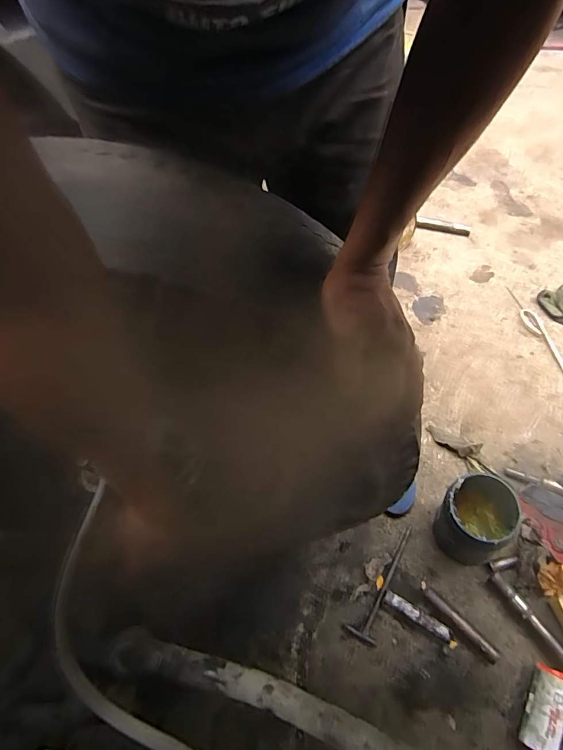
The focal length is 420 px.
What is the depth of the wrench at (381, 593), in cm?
86.4
